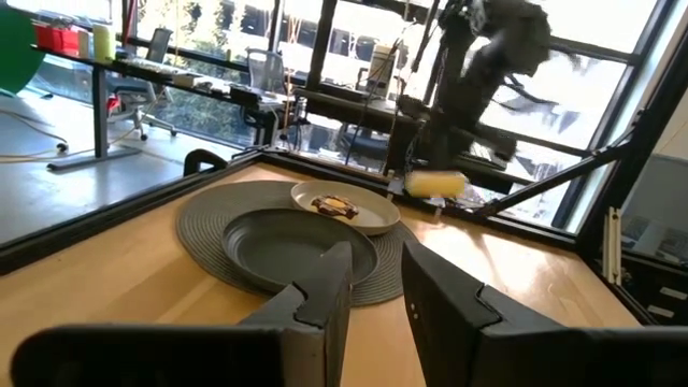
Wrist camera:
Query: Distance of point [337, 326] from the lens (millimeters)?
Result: 66 millimeters.
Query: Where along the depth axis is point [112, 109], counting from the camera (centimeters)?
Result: 330.4 centimeters.
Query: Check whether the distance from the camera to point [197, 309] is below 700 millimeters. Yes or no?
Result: Yes.
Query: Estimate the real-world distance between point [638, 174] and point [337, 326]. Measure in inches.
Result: 32.6 inches.
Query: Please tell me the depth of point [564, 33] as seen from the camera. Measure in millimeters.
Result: 2925 millimeters.
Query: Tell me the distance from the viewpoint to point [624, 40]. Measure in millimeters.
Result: 2873 millimeters.
